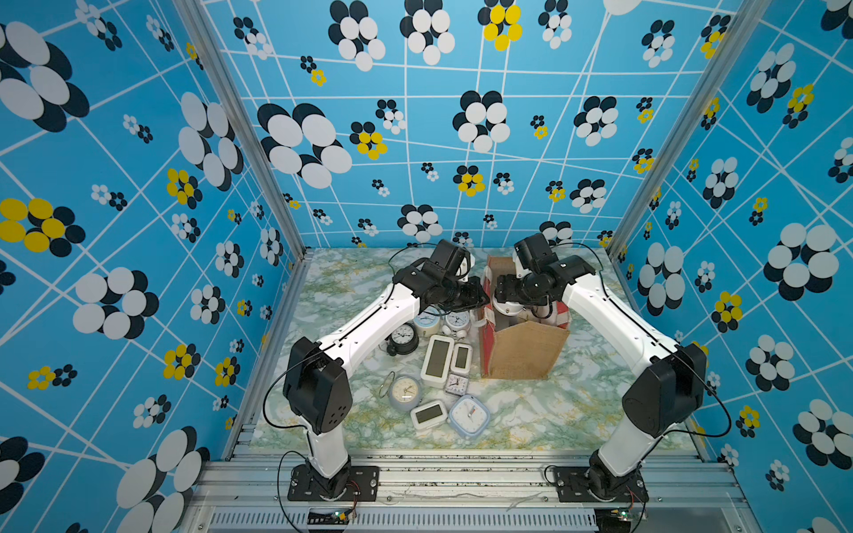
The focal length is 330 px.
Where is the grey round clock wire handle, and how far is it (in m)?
(404, 391), 0.847 m
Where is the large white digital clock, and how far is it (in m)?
(436, 370), 0.891 m
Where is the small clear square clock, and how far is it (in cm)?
(456, 384), 88.1 cm
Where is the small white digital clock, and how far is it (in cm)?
(461, 363), 91.6 cm
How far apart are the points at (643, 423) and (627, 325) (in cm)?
14.6
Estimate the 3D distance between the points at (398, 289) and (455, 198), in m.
0.614
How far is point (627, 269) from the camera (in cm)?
117.8
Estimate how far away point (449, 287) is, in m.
0.680
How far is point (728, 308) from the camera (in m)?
0.778
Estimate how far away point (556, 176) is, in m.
1.036
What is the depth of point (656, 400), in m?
0.451
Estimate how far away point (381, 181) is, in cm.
105.3
